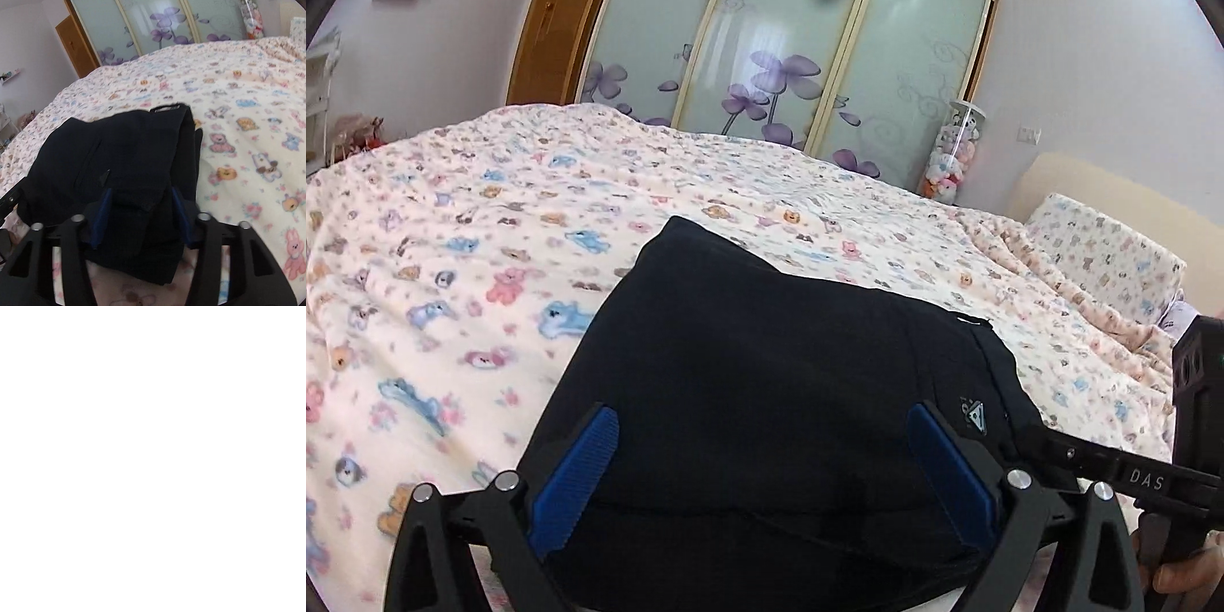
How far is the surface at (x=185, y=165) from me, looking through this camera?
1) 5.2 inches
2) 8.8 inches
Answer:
1) 5.2 inches
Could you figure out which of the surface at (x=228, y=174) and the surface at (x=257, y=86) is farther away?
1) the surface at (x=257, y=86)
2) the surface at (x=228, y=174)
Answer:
1) the surface at (x=257, y=86)
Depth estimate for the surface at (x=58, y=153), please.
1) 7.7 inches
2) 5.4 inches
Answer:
1) 7.7 inches
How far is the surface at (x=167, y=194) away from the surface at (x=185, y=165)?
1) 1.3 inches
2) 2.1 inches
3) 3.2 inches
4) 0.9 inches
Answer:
1) 1.3 inches
